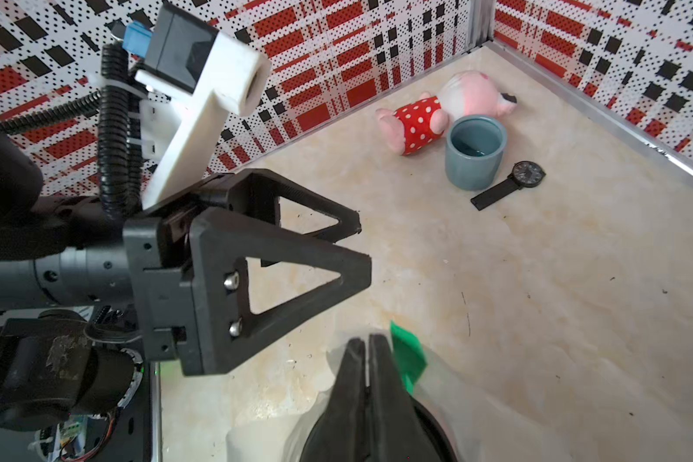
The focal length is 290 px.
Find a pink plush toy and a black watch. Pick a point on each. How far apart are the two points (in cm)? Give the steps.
Pink plush toy: at (419, 121), depth: about 43.7 cm
Black watch: at (527, 174), depth: about 42.2 cm
Difference across the image: about 16.9 cm
Depth difference = 43.7 - 42.2 = 1.5 cm
Straight-line distance = sqrt(difference across the image^2 + depth difference^2) = sqrt(16.9^2 + 1.5^2) = 17.0 cm
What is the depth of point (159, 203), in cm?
13.6
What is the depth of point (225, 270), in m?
0.118
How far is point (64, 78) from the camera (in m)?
0.400
